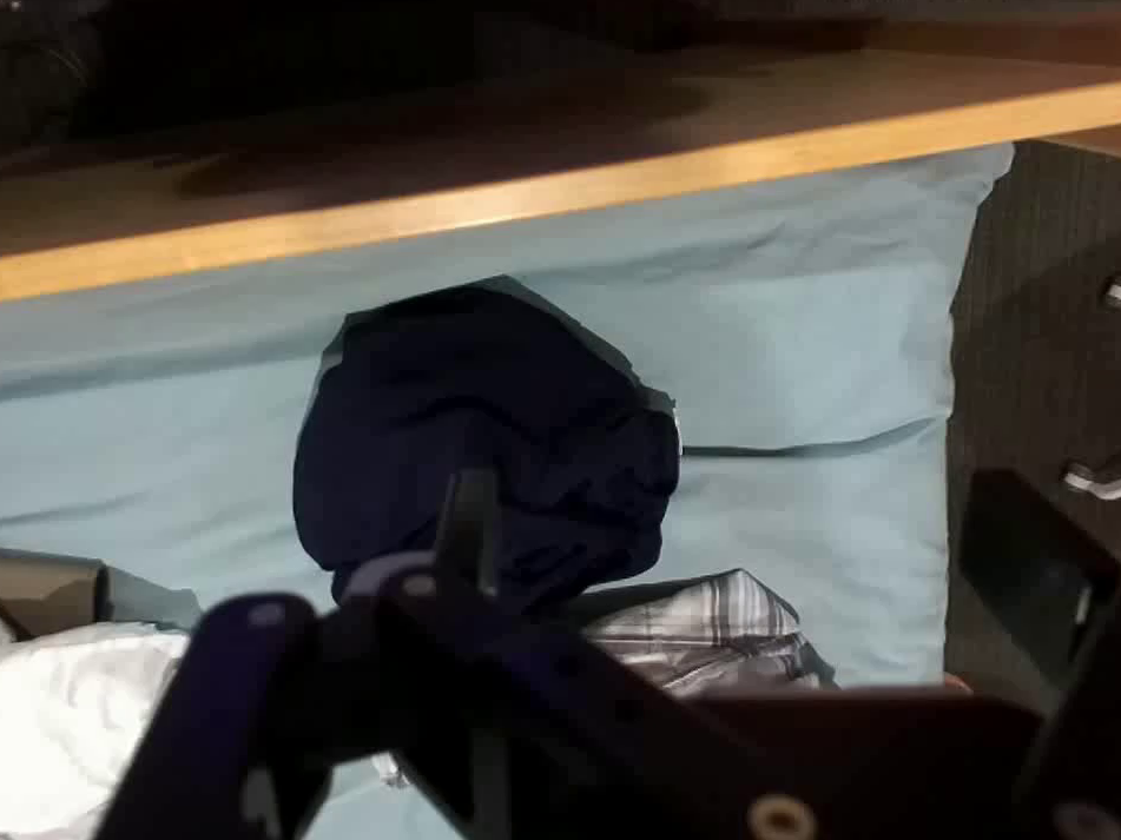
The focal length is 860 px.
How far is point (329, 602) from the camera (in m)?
0.629
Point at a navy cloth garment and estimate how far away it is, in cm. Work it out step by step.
Position in the image: (466, 385)
Opposite edges: (301, 433), (677, 462)
Span in pixels = √((677 − 301)² + (462 − 433)²) = 377 px
Actual span ≈ 24.8 cm
Depth = focal length × actual span ÷ span in pixels = 860 × 24.8 ÷ 377 = 56.6 cm
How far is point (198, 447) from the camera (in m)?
0.573
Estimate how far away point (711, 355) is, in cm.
58.7
